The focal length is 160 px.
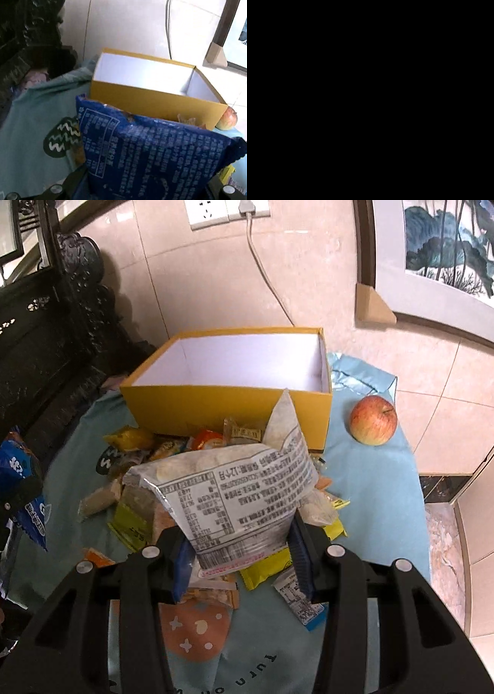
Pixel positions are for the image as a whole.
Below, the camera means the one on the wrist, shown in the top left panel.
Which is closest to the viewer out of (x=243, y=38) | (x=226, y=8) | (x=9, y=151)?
(x=9, y=151)

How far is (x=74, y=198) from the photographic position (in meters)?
0.066

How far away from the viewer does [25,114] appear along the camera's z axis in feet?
1.213

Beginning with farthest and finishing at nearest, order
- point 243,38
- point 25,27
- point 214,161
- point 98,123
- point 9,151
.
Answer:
1. point 243,38
2. point 25,27
3. point 9,151
4. point 98,123
5. point 214,161

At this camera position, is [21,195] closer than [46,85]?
Yes

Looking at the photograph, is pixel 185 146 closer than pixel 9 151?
Yes

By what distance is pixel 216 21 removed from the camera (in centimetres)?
50.9

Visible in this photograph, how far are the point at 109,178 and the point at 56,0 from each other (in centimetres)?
47.9

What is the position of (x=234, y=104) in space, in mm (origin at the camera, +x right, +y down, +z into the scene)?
(622, 11, 777)

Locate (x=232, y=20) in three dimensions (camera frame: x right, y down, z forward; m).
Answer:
(0.387, -0.311, 0.454)

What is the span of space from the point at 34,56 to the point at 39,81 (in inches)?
3.41

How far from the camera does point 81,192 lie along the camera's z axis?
76mm

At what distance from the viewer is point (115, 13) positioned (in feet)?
1.617

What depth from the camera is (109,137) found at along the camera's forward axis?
8.7cm

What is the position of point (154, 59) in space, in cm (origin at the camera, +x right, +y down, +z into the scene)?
(9.8, -13.4, 51.5)

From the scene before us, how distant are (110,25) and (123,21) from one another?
4.4cm

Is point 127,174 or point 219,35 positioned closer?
point 127,174

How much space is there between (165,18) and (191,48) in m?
0.164

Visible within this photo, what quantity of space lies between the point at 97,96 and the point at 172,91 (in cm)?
34.4

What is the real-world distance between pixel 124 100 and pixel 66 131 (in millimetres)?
146

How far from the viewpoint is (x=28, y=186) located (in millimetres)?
232

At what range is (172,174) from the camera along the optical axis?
0.237 ft

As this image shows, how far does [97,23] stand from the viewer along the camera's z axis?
0.509 metres
